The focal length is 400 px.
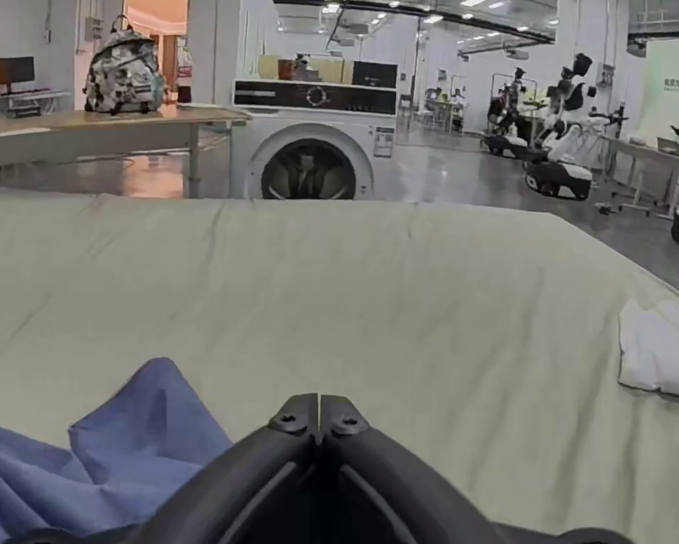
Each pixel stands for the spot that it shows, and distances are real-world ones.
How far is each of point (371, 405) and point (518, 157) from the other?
6.91 m

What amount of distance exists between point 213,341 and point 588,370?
0.42 meters

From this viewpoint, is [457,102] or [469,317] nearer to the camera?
[469,317]

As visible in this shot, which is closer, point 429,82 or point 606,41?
point 606,41

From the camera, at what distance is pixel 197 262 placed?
57.1 centimetres

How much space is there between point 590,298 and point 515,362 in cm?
25.2

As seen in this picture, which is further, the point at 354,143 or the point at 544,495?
the point at 354,143

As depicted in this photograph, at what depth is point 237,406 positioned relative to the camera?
0.34m

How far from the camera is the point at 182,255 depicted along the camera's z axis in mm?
586

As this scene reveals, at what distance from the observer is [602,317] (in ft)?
1.66

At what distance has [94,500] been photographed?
21.7 centimetres

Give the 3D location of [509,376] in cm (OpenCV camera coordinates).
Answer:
(18.1, 11.4, 39.7)

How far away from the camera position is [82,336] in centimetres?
37.8

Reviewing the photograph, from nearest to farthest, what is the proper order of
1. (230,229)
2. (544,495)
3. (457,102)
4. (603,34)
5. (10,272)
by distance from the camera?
(544,495) → (10,272) → (230,229) → (603,34) → (457,102)

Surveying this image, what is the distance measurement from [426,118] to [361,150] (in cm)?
649.1

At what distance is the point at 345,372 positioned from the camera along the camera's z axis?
39.3cm

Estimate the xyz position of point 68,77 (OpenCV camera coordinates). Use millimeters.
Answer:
(-3997, -2763, 4467)

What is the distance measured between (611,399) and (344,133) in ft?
3.91

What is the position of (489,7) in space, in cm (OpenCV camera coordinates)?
(317.7, -528.2, 657.3)

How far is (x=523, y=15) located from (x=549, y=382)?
8842mm

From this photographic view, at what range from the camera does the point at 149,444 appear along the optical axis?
0.28 m

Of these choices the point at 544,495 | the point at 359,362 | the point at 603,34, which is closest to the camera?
the point at 544,495

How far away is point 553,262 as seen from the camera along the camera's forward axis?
26.88 inches
